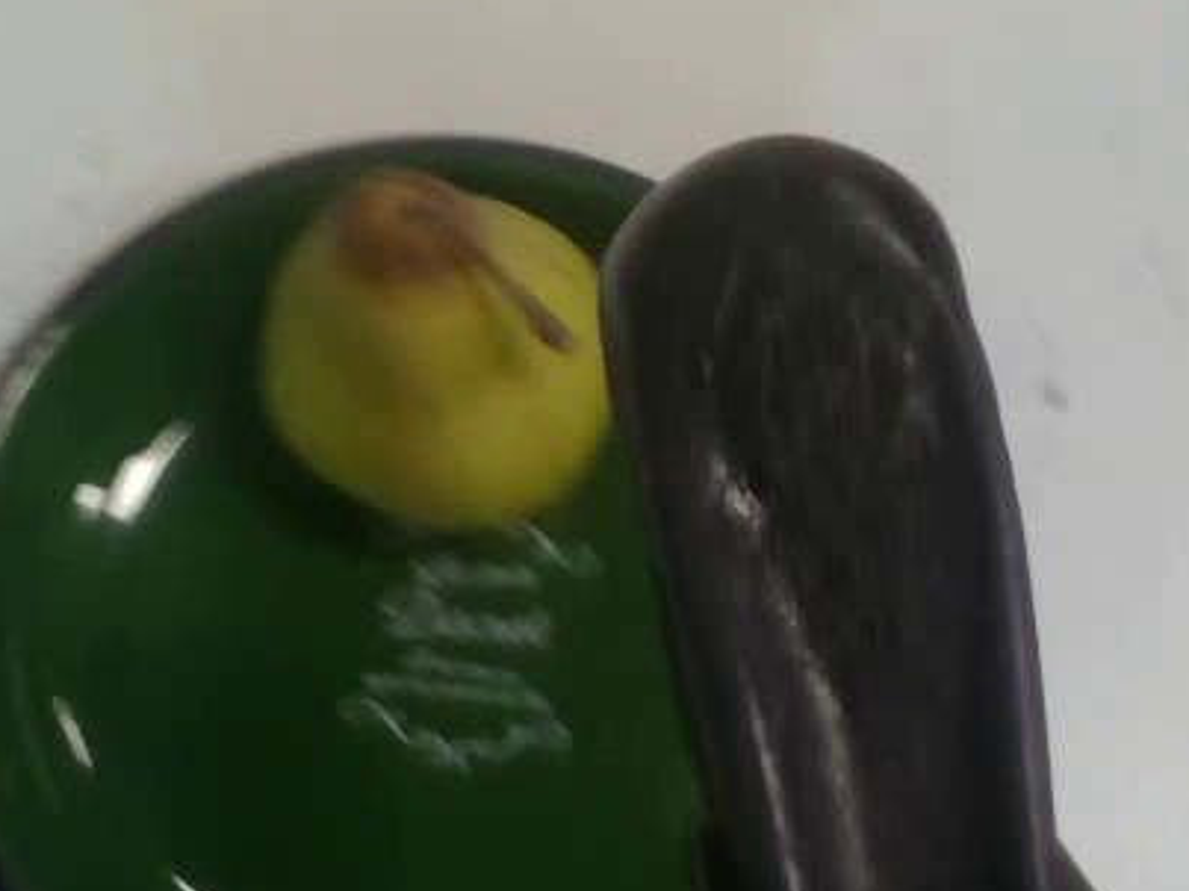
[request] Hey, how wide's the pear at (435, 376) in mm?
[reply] It's about 78 millimeters across.
